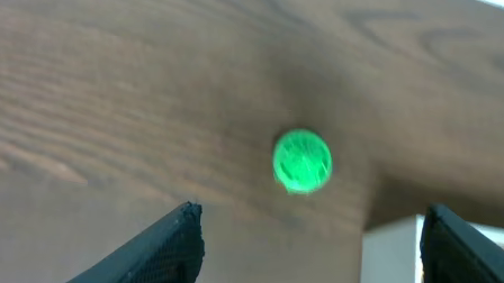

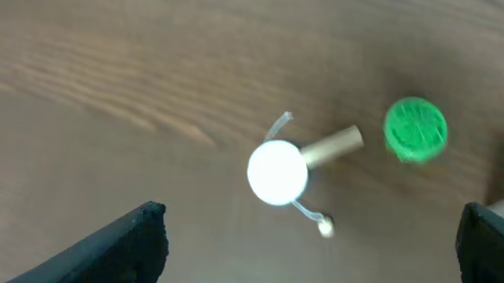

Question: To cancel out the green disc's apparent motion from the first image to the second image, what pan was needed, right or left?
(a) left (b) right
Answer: b

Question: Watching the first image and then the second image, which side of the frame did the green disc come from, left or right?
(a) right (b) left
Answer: b

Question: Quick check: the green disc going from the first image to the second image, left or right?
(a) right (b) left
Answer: a

